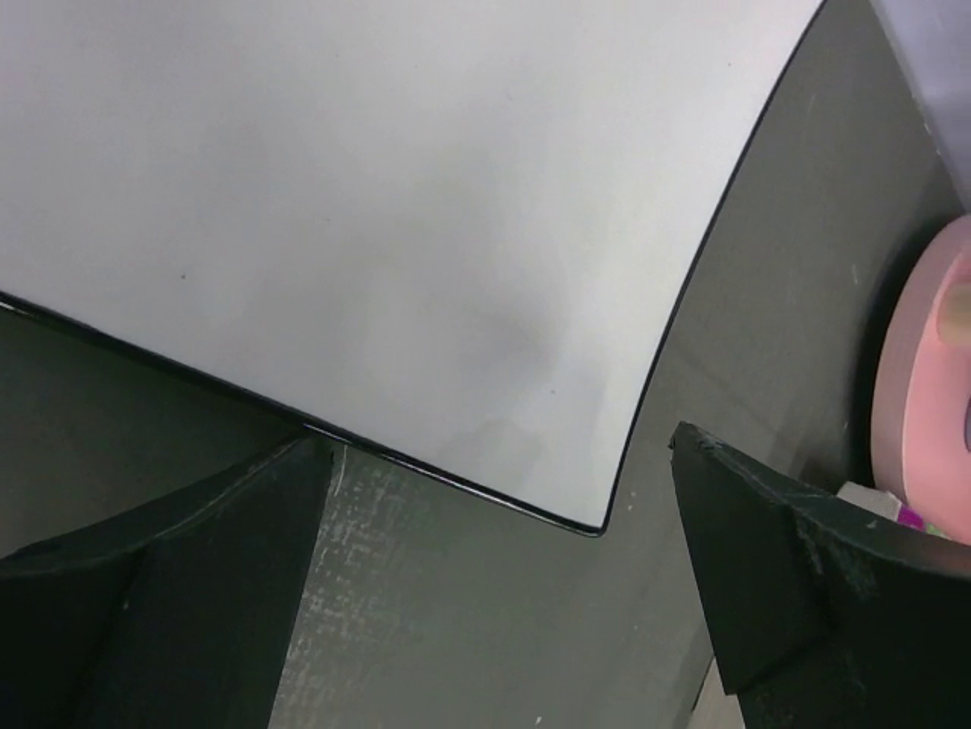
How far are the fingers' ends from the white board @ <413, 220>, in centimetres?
I'd put it at 5.9cm.
